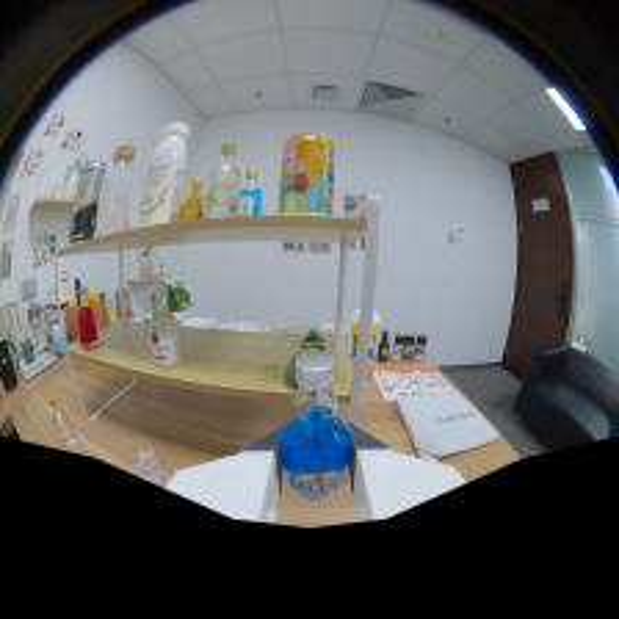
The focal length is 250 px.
As far as I can tell, the surface at (263, 393) is 24 centimetres from the camera.
As far as I can tell, the surface at (443, 134) is 170 centimetres from the camera.
As far as I can tell, the surface at (244, 407) is 45 centimetres from the camera.
As far as I can tell, the surface at (454, 310) is 210 centimetres from the camera.
